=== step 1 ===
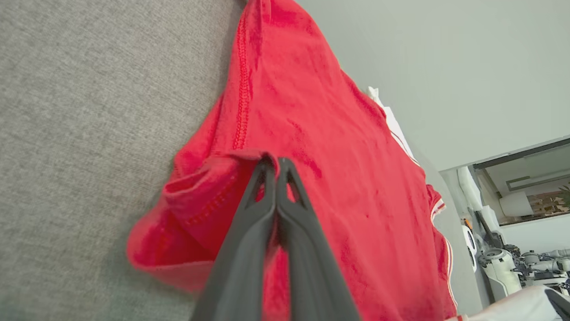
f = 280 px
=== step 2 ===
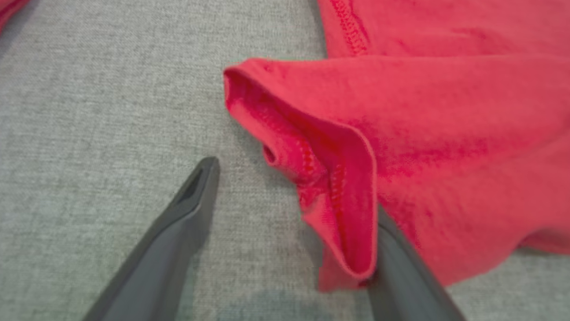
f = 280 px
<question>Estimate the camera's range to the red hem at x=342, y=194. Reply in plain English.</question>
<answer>Around 3.3 inches.</answer>
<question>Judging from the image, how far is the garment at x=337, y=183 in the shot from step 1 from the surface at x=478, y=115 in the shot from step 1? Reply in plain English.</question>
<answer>Looks like 35.4 inches.</answer>
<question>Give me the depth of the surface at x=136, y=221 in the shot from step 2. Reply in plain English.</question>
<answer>3.3 inches, roughly.</answer>
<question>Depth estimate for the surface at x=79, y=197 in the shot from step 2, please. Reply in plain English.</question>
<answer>3.3 inches or so.</answer>
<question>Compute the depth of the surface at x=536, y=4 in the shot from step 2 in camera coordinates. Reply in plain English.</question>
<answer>I'd say 5.9 inches.</answer>
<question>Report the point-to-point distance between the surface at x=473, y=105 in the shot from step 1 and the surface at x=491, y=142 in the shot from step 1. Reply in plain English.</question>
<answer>Best guess: 9.6 inches.</answer>
